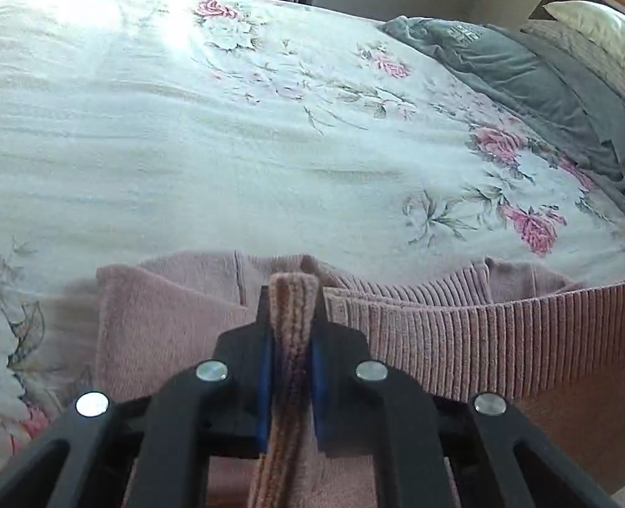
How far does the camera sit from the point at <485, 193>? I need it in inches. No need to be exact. 19
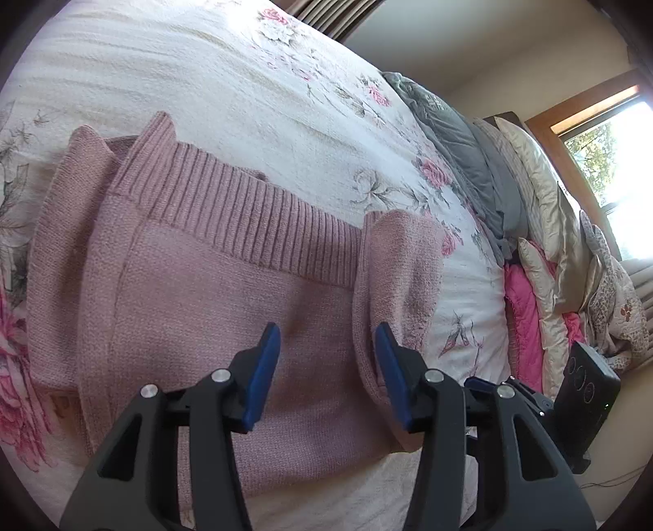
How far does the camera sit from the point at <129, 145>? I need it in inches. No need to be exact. 5
